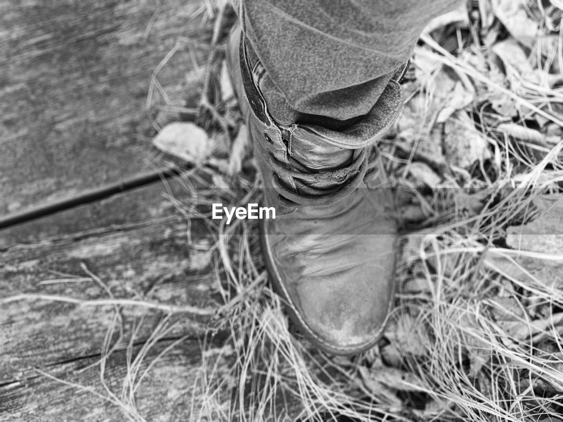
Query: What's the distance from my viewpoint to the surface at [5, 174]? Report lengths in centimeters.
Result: About 55.6 cm.
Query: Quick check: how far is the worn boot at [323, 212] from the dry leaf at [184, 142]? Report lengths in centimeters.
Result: 15.6 cm
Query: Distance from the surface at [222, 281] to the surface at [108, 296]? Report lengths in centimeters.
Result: Looks like 9.6 cm.
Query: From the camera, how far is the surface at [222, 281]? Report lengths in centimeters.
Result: Maybe 53.3 cm.
